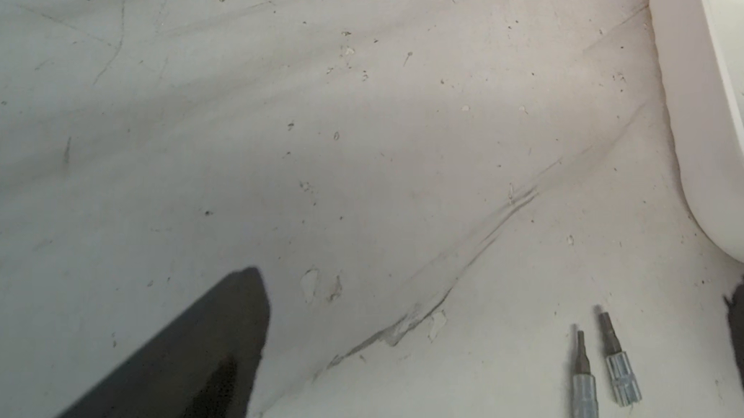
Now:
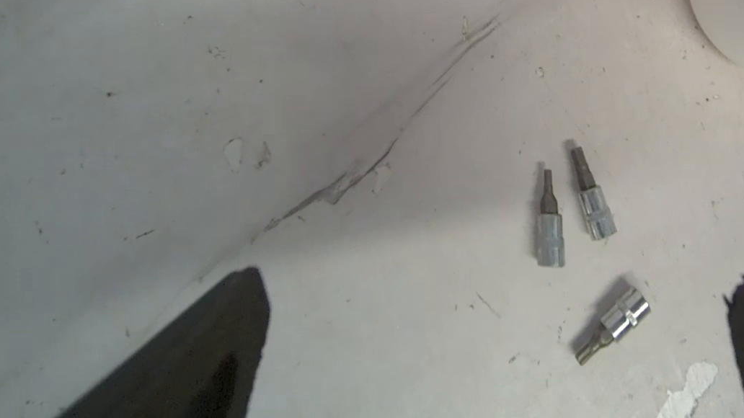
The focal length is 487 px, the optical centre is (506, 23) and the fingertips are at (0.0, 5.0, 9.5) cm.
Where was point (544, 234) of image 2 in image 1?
[580, 395]
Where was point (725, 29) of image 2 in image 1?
[714, 220]
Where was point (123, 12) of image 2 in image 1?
[232, 141]
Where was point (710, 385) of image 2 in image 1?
out of view
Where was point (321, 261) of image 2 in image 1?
[376, 405]
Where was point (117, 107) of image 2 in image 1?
[211, 225]
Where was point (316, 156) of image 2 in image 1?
[381, 295]
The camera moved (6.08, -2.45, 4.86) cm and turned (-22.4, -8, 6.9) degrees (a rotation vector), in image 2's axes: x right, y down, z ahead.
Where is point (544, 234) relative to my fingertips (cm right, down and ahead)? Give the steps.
Match in image 1: (580, 395)
Lens distortion: small
Corrected for the turn = (580, 395) rotated by (22.4, 8, -6.9) degrees = (660, 147)
Parallax in x = 660 − 544 = 116 px
Pixels from centre = 660 − 506 = 154 px
Depth = (focal length × move right − pixels from centre × move ahead) / parallax = (487 × 6.08 − 154 × 4.86) / 116 = (2960.96 − 748.44) / 116 = 2212.52 / 116 = 19.1 cm
Right of the camera ≈ 1.5 cm
Down from the camera ≈ 7.7 cm
Offset = (right, down, depth) − fingertips = (1.5, 7.7, 19.1) − (0.0, 5.0, 9.5) = (1.5, 2.7, 9.6) cm
Between the fingers? no
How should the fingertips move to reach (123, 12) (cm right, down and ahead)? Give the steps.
Match in image 1: (232, 141)
Lens distortion: small
Corrected for the turn = (232, 141) rotated by (22.4, 8, -6.9) degrees = (325, -28)
Parallax in x = 325 − 123 = 202 px
Pixels from centre = 325 − 506 = -181 px
Depth = (focal length × move right − pixels from centre × move ahead) / parallax = (487 × 6.08 − (-181) × 4.86) / 202 = (2960.96 − (-879.66)) / 202 = 3840.62 / 202 = 19.0 cm
Right of the camera = (x − centre x) × depth / focal length = (123 − 506) × 19.0 / 487 = -14.9 cm
Down from the camera = (y − centre y) × depth / focal length = (12 − 23) × 19.0 / 487 = -0.4 cm
Offset = (right, down, depth) − fingertips = (-14.9, -0.4, 19.0) − (0.0, 5.0, 9.5) = (-14.9, -5.4, 9.5) cm
Between the fingers? no
